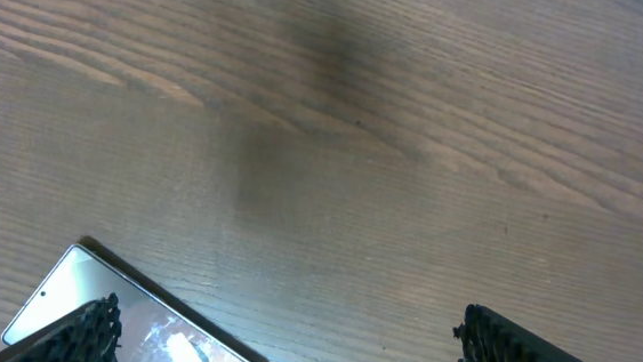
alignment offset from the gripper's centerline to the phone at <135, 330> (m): left 0.108, then down 0.117
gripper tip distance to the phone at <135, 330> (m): 0.193
